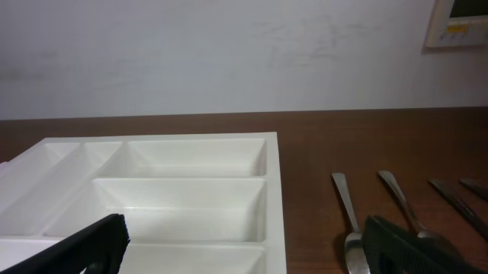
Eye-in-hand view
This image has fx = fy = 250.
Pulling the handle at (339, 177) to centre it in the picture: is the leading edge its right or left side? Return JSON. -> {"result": "left"}
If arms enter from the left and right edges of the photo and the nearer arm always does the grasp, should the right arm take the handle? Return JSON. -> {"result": "yes"}
